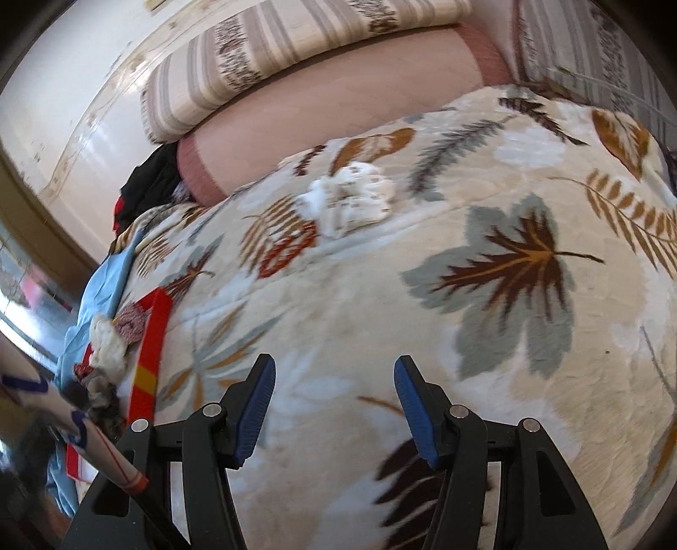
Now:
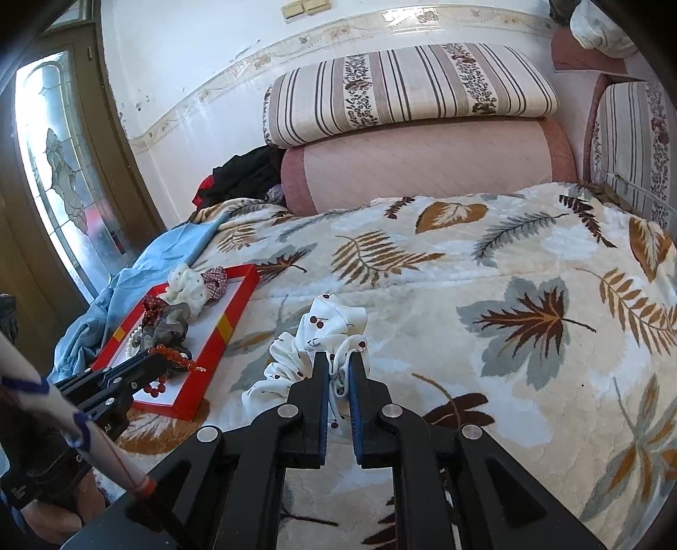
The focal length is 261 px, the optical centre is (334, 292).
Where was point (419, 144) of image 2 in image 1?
[317, 85]
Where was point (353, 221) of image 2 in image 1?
[261, 193]
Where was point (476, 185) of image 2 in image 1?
[396, 111]
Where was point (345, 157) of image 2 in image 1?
[237, 126]
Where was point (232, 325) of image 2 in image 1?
[154, 372]
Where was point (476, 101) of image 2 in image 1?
[371, 19]
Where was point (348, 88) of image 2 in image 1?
[221, 52]
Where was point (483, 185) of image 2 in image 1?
[405, 108]
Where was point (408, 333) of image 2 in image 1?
[341, 333]
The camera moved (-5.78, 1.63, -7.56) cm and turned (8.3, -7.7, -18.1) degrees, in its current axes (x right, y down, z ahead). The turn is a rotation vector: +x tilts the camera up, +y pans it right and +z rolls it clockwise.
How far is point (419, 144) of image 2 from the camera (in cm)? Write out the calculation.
Same point in image 1: (317, 85)
Lens distortion: too large to triangulate
Depth ≈ 49.7 cm
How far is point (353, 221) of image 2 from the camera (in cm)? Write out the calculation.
Same point in image 1: (261, 193)
Lens distortion: too large to triangulate
Depth ≈ 50.1 cm
